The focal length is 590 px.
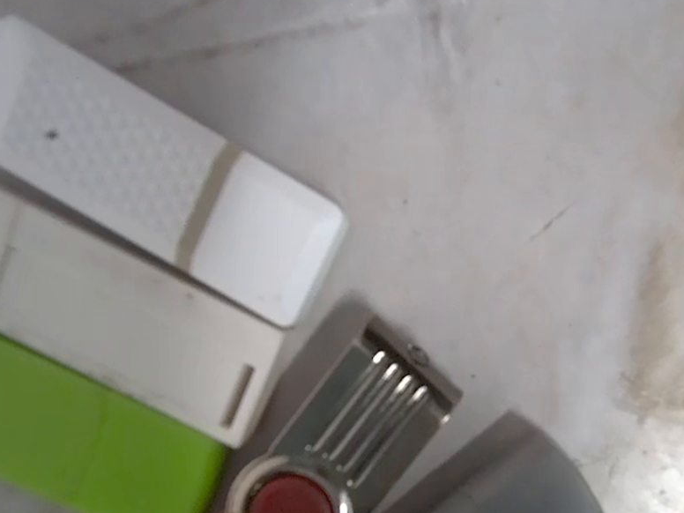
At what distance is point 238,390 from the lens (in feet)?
0.266

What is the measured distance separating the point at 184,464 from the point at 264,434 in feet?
0.038

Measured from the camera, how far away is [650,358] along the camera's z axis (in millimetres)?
80

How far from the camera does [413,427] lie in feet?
0.266

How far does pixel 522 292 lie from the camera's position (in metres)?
0.084

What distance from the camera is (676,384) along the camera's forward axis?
3.12 inches

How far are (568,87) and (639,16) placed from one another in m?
0.013

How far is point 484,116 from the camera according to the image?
0.085 meters

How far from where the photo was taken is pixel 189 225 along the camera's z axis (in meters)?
0.083

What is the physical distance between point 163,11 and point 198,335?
0.041 meters

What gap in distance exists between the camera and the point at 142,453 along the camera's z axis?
0.272ft

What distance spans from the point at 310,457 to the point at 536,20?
2.53 inches

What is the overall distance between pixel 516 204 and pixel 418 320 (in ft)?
0.069

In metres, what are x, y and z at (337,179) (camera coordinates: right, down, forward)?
(0.000, -0.009, 0.088)

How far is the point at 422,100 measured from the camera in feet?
0.285

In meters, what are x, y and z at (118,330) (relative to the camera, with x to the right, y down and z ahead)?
(-0.028, 0.010, 0.083)

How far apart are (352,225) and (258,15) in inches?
1.13

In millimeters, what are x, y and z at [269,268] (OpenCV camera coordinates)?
(-9, 2, 81)
